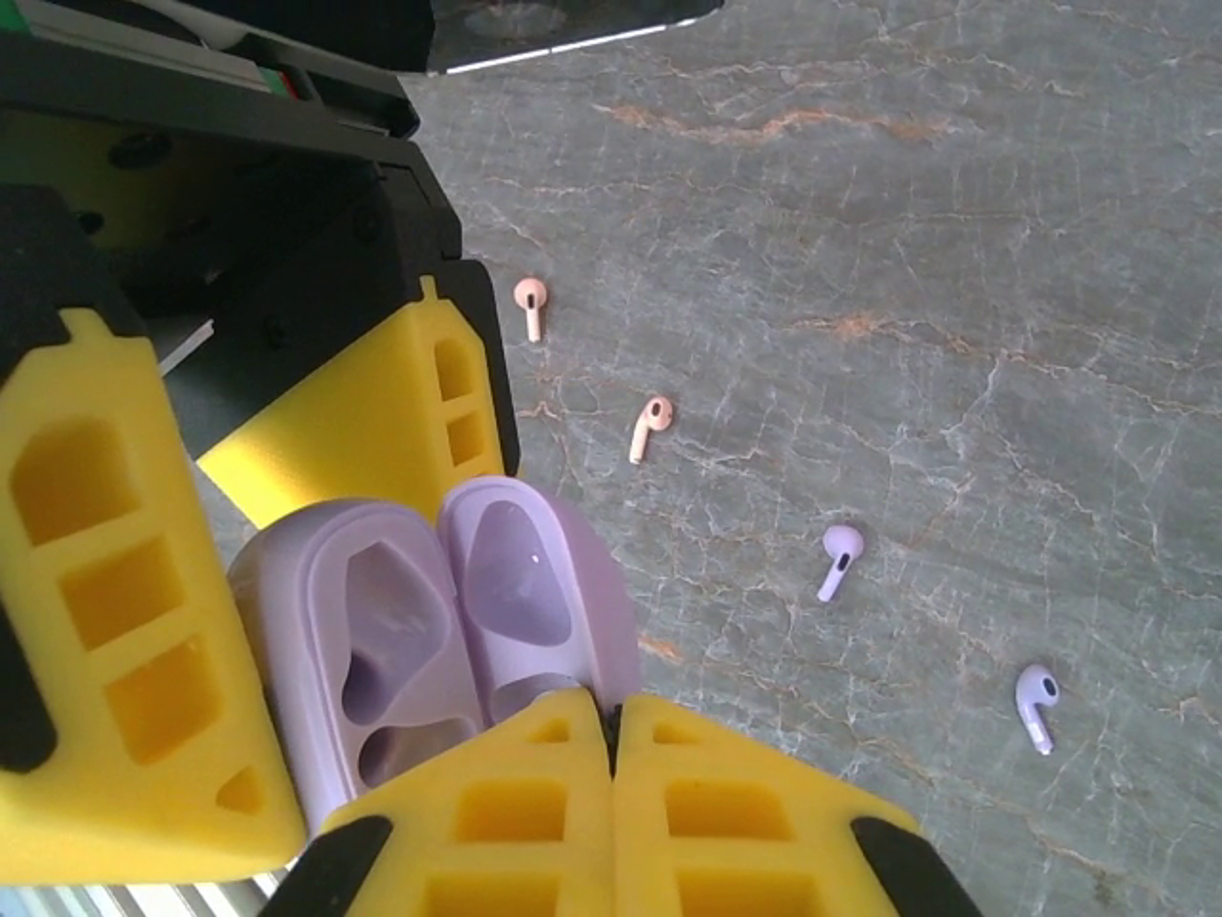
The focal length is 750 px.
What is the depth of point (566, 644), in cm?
9.3
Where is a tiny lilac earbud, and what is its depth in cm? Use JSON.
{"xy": [1037, 688], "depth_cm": 27.6}
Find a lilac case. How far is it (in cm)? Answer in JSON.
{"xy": [396, 640], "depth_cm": 9.0}
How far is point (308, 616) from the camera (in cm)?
7.9
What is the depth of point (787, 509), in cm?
32.7
